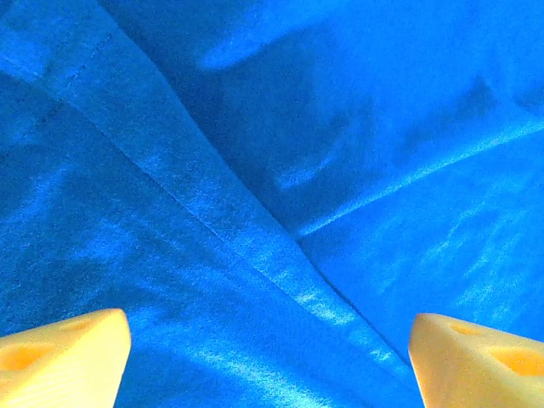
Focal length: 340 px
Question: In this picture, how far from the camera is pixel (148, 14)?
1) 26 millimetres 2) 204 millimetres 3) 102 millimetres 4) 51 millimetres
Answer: 3

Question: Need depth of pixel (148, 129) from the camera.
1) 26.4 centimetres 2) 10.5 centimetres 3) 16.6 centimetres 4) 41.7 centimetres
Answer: 2

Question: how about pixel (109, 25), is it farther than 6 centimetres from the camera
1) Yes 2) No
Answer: 1

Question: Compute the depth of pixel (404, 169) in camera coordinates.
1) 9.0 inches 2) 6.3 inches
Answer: 2

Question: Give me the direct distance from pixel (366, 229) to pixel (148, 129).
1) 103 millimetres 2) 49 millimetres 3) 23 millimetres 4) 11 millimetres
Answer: 1

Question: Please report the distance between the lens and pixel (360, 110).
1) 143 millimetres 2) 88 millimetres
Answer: 1

